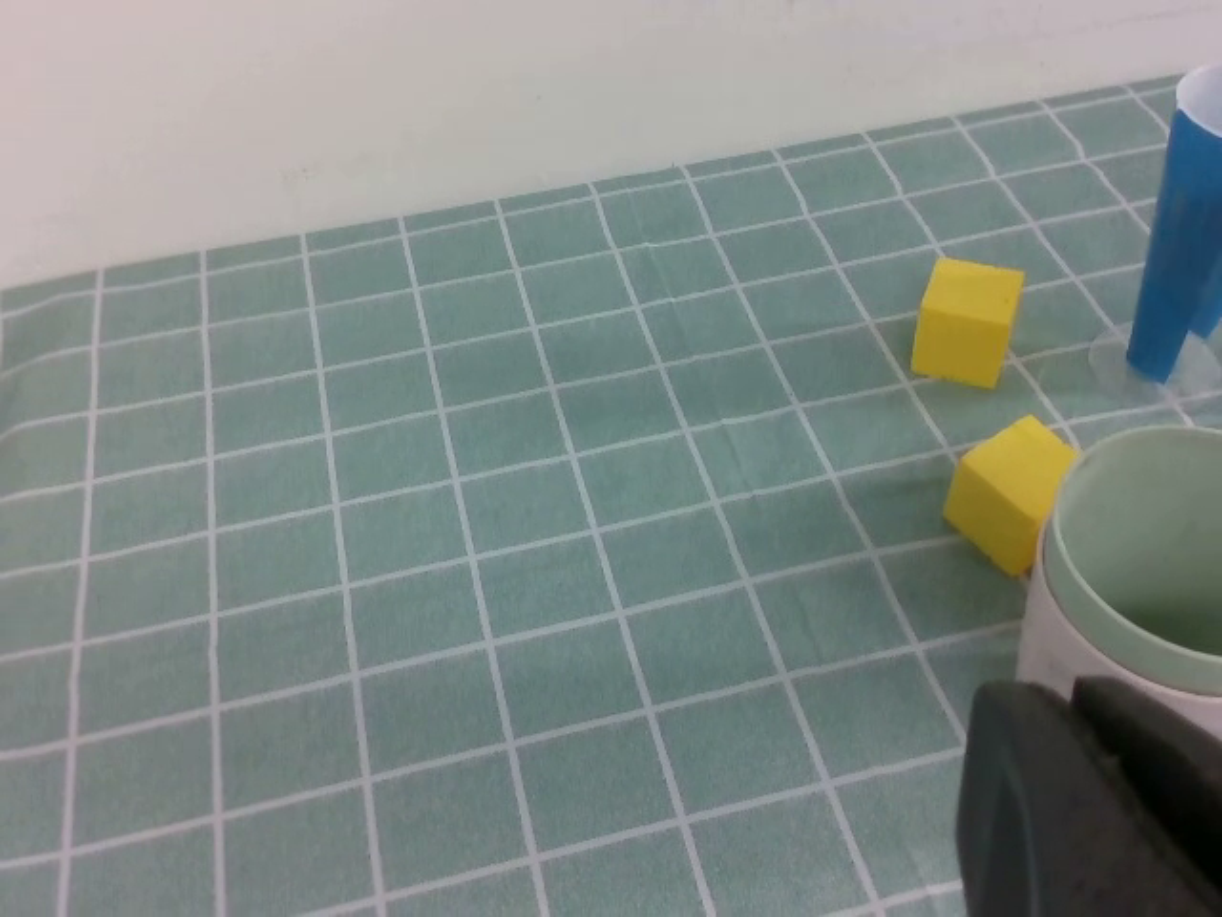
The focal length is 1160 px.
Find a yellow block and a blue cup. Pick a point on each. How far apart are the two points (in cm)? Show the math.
Yellow block: pixel (1003, 488), depth ≈ 41.4 cm
Blue cup: pixel (1180, 281), depth ≈ 45.2 cm
Gap across the image ≈ 11.3 cm
Depth gap = 45.2 - 41.4 = 3.8 cm
Distance = √(gap across the image² + depth gap²) = √(11.3² + 3.8²) = 11.9 cm
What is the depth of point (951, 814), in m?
0.375
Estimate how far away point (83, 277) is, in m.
0.587
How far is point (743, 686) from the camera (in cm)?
41.0
